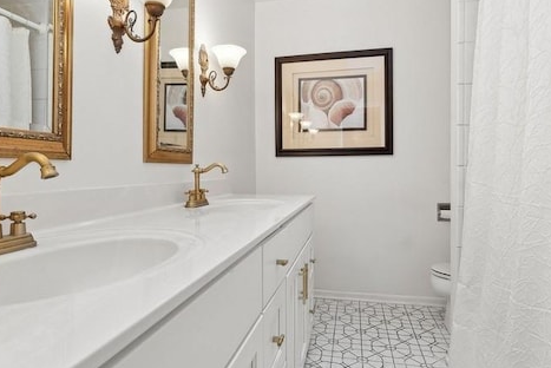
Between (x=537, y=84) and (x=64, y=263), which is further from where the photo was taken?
(x=537, y=84)

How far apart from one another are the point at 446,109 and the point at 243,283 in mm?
2325

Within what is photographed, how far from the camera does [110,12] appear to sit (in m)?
1.19

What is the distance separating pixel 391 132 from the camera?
8.87ft

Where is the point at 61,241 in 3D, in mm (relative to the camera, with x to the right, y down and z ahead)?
(-478, 127, 827)

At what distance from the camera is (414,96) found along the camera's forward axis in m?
2.66

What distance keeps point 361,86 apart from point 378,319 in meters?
1.63

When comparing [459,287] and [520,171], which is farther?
[459,287]

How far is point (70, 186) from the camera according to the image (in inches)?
40.6

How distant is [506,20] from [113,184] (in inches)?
57.4

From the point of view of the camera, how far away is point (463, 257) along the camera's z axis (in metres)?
1.55

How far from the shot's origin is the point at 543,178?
109 centimetres

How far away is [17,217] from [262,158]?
226 centimetres

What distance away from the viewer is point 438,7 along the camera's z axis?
2.60m

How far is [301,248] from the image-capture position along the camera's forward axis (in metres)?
1.65

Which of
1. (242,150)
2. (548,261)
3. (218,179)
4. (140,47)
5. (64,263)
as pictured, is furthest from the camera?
(242,150)

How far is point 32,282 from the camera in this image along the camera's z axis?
71 centimetres

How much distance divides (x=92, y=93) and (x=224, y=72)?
948 millimetres

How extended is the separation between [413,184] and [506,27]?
1509 millimetres

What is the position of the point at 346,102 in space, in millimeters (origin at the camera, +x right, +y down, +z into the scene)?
(527, -616, 2778)

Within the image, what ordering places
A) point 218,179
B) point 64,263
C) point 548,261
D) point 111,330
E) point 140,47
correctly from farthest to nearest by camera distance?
point 218,179
point 140,47
point 548,261
point 64,263
point 111,330

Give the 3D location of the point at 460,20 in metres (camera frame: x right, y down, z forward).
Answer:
(0.90, -0.80, 1.81)

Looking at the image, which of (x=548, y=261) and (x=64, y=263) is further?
(x=548, y=261)
